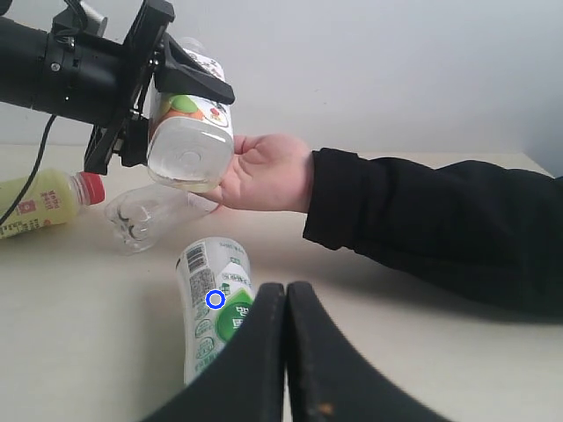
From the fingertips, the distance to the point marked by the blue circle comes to 0.200 m.
